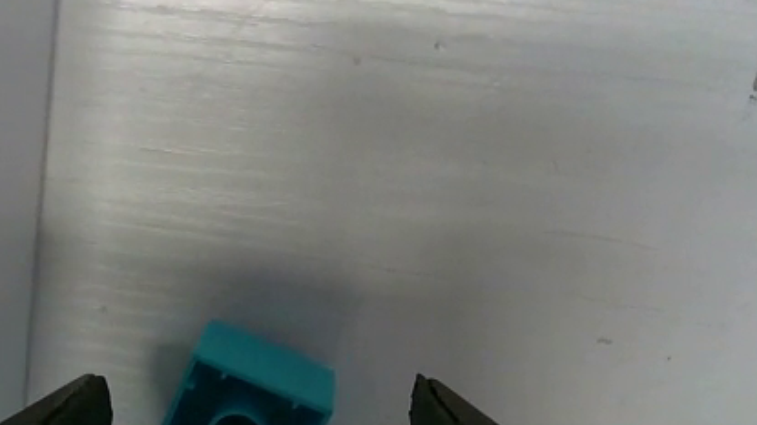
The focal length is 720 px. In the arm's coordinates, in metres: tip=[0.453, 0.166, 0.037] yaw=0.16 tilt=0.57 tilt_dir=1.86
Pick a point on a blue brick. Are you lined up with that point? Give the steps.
Blue brick: pixel (248, 414)
Where the gripper would land: (258, 396)
Error right in the picture ≈ -0.003 m
Error up in the picture ≈ -0.004 m
Picture right, in the arm's axes = (cos(yaw), sin(yaw)) = (cos(0.16), sin(0.16)) = (0.987, 0.159)
Picture up, in the arm's axes = (-sin(yaw), cos(yaw)) = (-0.159, 0.987)
Move = error right * picture right + error up * picture up = -0.003 * (0.987, 0.159) + (-0.004) * (-0.159, 0.987) = (-0.002, -0.004) m
Target = tip + move = (0.453, 0.166) + (-0.002, -0.004) = (0.451, 0.162) m
Distance to move = sqrt((-0.002)^2 + (-0.004)^2) = 0.004 m
Lined up (within 0.02 m)? 0.004 < 0.02, so yes
